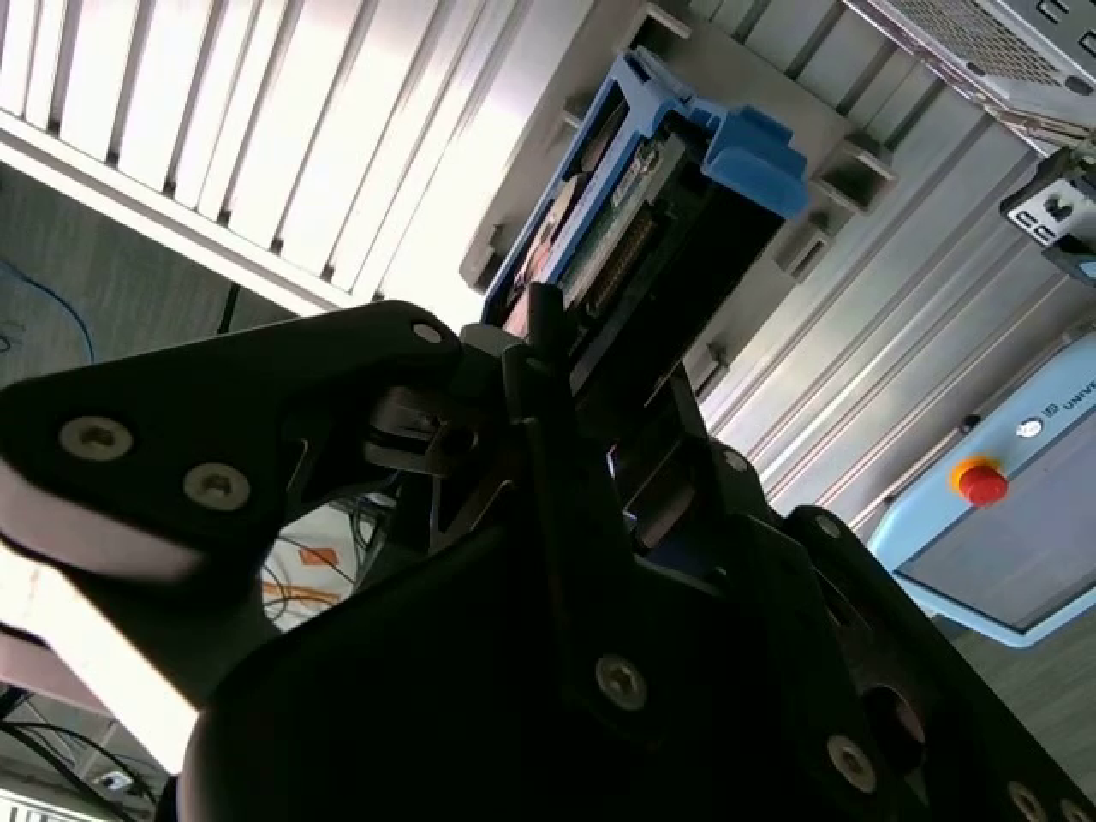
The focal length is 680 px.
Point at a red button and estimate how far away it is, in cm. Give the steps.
Location: (983, 487)
Endpoints: (968, 470), (998, 501)
Apparent span = sqrt((998 - 968)^2 + (501 - 470)^2) = 43 px
True span: about 2.9 cm
Depth = focal length * true span / apparent span = 680 * 2.9 / 43 = 45.9 cm
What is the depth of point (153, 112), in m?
0.441
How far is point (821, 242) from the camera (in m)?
0.432
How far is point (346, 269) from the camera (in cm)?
49.1
